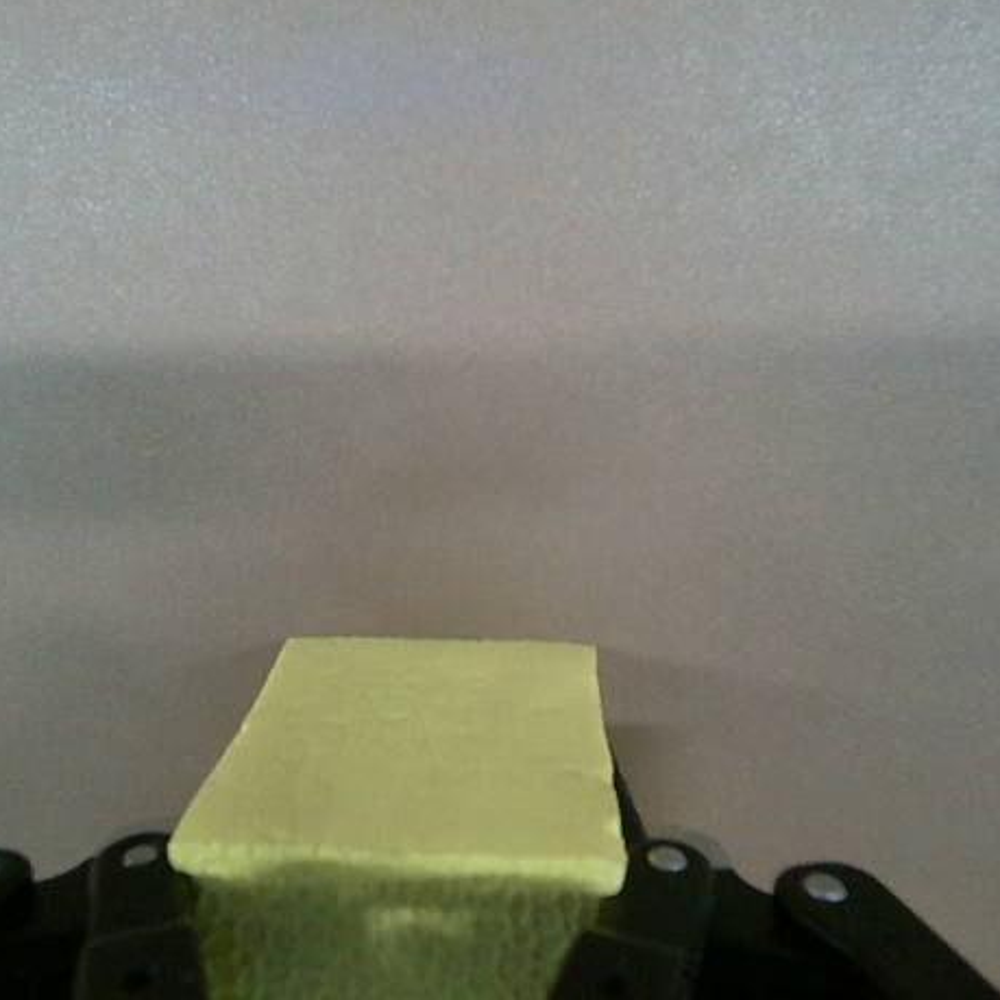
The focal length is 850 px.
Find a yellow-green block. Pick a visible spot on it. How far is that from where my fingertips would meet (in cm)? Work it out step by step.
Where the fingertips would meet: at (431, 805), depth ≈ 16.4 cm
Yellow-green block: at (401, 831), depth ≈ 10.7 cm
Ahead = object depth - fingertip depth = 10.7 - 16.4 = -5.7 cm
Right of the fingertips ≈ 0.0 cm
Down from the fingertips ≈ -1.8 cm
Total distance = √(ahead² + right² + down²) = √((-5.7)² + 0.0² + (-1.8)²) = 6.0 cm
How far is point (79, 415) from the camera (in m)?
0.153
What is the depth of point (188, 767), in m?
0.171
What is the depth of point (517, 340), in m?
0.145
